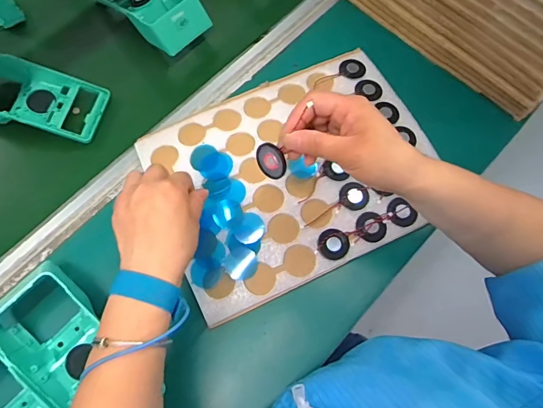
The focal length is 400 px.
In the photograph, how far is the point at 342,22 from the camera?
0.56 metres

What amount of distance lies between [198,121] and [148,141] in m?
0.07

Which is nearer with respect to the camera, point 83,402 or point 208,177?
point 83,402

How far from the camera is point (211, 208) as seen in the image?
1.473 feet

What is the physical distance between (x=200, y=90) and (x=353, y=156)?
0.28 m

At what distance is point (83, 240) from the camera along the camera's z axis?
466mm

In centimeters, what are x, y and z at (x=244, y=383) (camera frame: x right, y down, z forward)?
(-2.8, 18.8, 41.5)

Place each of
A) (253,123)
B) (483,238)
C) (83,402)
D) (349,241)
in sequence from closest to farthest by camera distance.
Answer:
(83,402) < (483,238) < (349,241) < (253,123)

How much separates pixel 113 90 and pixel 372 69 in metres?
0.34

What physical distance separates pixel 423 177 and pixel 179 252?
0.684 feet

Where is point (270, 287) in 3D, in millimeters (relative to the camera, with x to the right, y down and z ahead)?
(-1, 89, 426)

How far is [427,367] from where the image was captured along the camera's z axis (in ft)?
1.02

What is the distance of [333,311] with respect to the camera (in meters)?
0.43

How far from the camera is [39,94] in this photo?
1.690ft

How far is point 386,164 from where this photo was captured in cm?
31.6

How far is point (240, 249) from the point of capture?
0.44 meters

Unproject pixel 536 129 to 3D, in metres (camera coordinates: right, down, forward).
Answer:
(1.223, -0.344, 1.829)

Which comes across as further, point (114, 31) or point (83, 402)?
point (114, 31)

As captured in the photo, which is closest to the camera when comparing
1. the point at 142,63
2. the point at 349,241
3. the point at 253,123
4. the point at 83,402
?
the point at 83,402

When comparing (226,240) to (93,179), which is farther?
(93,179)

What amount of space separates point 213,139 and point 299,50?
0.18 metres

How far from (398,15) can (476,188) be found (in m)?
0.29

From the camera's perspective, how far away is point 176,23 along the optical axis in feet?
1.69
